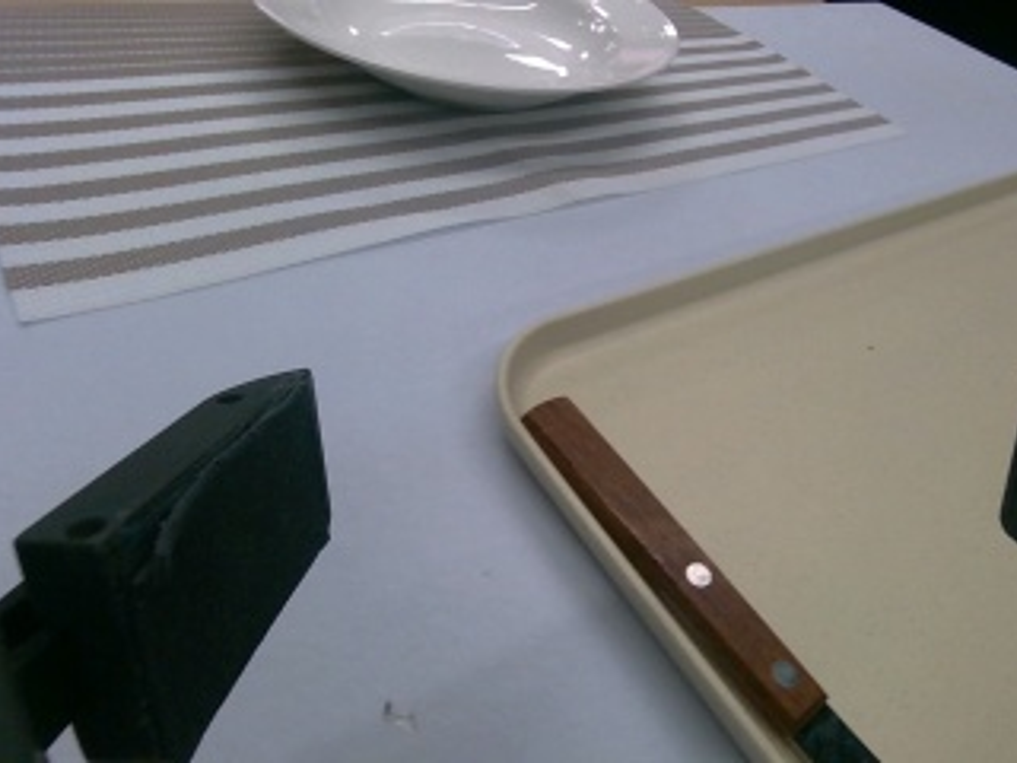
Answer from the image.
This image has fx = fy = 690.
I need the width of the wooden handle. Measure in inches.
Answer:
0.6 inches
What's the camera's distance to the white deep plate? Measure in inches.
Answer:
14.5 inches
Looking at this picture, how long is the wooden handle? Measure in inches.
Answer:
3.8 inches
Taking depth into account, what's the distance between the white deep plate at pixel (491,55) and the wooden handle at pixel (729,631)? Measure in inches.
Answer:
12.9 inches
